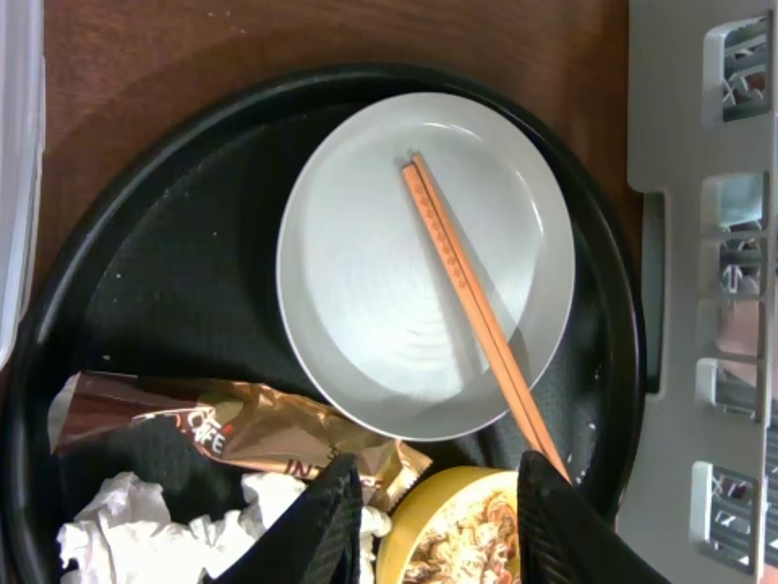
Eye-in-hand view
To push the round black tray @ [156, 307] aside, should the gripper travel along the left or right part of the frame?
left
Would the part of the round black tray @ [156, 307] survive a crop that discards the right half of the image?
yes
